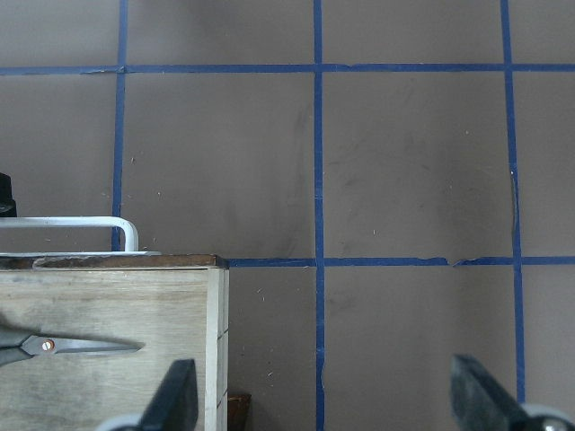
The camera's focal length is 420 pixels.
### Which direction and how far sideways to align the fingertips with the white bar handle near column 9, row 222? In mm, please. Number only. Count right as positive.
-252

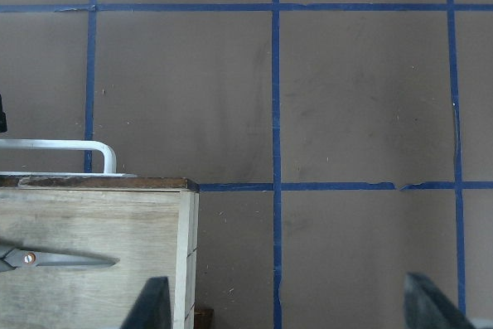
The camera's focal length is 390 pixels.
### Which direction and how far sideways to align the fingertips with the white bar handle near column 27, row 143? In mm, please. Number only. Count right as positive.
-221

